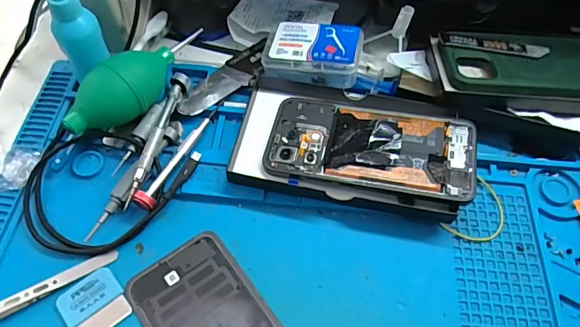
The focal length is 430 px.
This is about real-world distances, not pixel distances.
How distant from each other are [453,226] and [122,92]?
28.4cm

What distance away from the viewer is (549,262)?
0.33m

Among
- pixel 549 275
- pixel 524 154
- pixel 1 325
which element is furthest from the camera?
pixel 524 154

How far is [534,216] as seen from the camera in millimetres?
347

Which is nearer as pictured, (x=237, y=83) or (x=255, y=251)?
(x=255, y=251)

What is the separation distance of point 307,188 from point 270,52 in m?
0.13

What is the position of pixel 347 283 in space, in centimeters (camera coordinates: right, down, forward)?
(4.2, 8.7, 31.6)

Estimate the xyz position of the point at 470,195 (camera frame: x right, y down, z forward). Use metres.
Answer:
(0.131, 0.023, 0.315)

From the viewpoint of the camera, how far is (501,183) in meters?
0.36

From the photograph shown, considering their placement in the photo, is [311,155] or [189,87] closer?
[311,155]

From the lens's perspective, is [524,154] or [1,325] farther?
[524,154]

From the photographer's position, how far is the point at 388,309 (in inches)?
12.06

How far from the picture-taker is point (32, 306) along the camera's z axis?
29.6 cm

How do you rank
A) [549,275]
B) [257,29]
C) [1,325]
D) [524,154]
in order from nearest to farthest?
[1,325] → [549,275] → [524,154] → [257,29]

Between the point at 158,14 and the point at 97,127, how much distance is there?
0.14 metres

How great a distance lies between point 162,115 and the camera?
1.187ft

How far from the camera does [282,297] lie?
30.7 cm

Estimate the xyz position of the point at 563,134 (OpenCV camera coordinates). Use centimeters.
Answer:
(22.6, -2.4, 35.9)

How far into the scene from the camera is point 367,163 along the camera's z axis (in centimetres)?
33.5

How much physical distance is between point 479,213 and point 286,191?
15.7 cm

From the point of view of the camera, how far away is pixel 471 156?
334 mm

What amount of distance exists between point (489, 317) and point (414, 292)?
5.4cm

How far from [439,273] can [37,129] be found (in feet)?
1.15
